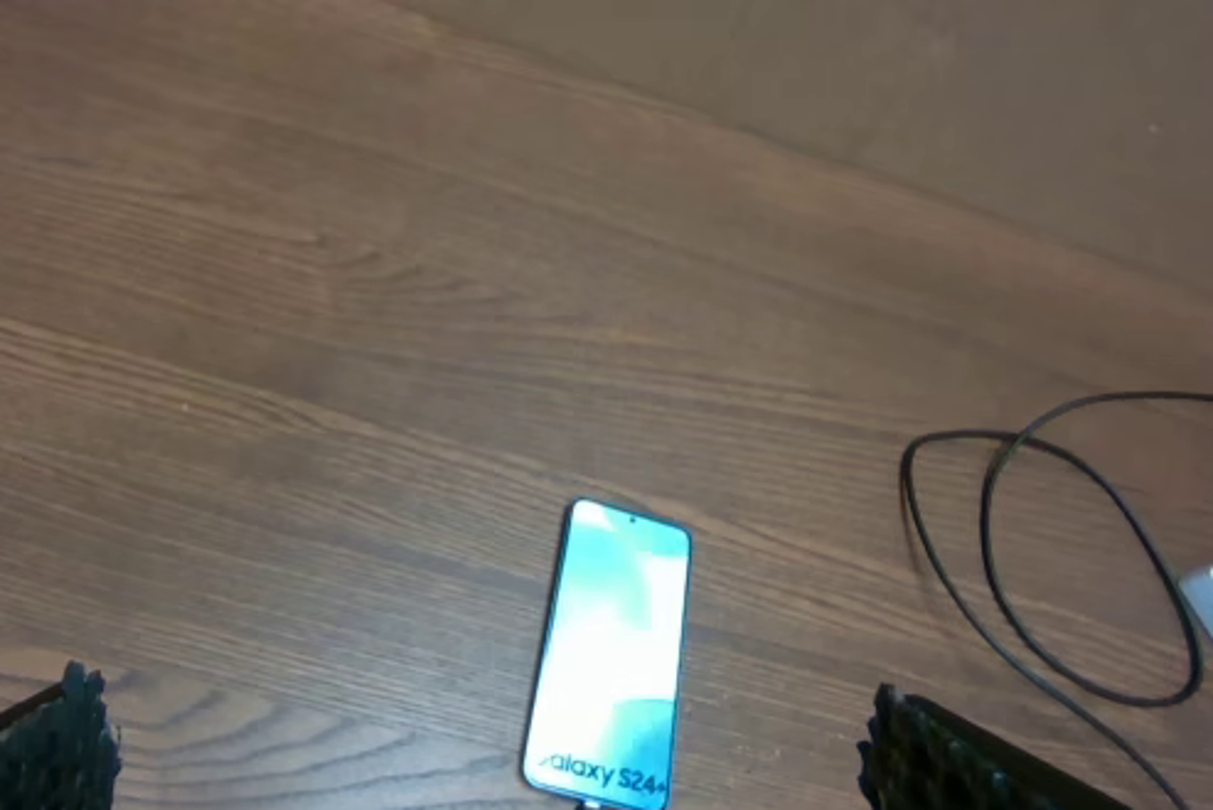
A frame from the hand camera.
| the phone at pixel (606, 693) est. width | 7.3 cm. |
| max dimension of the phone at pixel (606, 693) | 15.3 cm. |
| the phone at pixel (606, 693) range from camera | 41.0 cm. |
